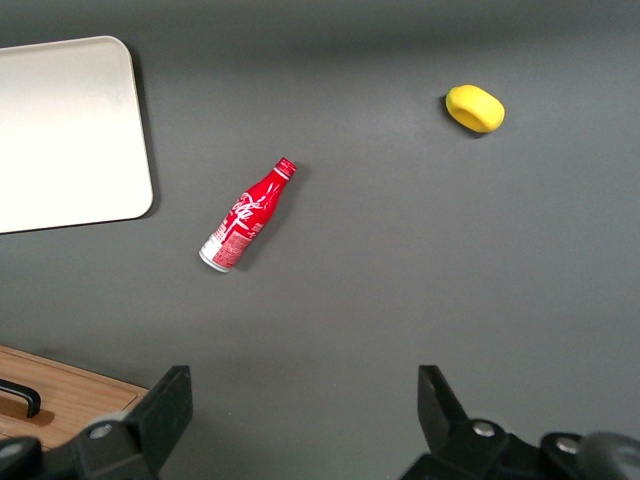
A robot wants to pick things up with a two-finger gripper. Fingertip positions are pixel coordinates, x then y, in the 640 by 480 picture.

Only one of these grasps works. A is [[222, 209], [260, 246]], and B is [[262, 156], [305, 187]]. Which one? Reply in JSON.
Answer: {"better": "A", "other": "off_balance"}

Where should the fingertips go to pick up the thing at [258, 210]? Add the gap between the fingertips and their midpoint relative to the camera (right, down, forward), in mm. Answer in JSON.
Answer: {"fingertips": [[233, 198], [271, 228]], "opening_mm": 71, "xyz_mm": [-107, -39, 571]}

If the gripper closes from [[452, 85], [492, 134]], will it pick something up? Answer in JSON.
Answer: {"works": true}

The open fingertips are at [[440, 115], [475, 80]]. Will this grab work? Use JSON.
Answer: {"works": true}

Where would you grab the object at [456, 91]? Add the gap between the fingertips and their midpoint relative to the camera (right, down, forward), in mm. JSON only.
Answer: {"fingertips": [[465, 79], [481, 140]], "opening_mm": 90, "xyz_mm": [214, -187, 550]}

